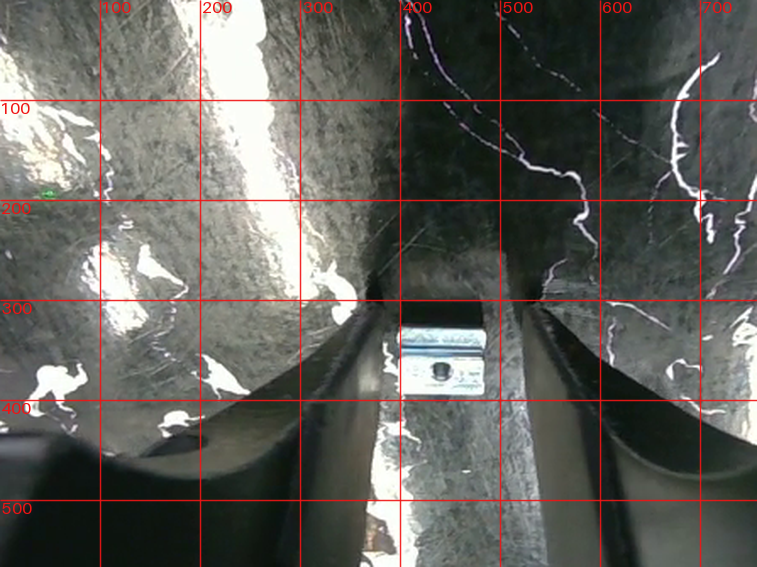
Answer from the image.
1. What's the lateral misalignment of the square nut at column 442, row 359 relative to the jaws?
left by 0.002 metres
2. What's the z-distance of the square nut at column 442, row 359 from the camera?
about 0.148 metres
